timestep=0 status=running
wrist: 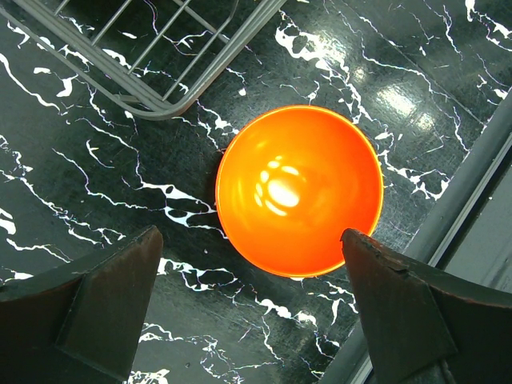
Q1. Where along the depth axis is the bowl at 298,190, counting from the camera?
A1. ~9.3 inches

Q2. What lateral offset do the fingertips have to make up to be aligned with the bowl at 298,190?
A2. 1.3 inches to the right

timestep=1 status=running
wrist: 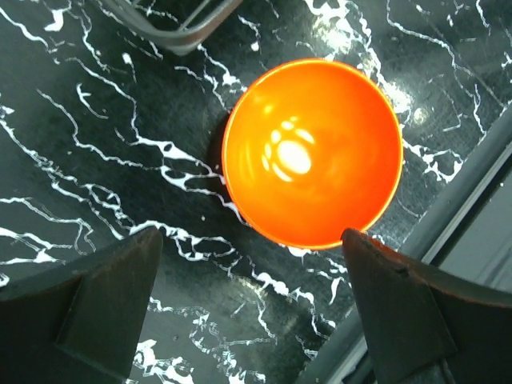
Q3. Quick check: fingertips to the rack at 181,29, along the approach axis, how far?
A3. ~5.7 inches

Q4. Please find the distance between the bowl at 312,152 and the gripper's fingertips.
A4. ~3.6 inches

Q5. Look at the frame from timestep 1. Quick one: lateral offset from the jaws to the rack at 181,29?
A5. 2.0 inches to the left

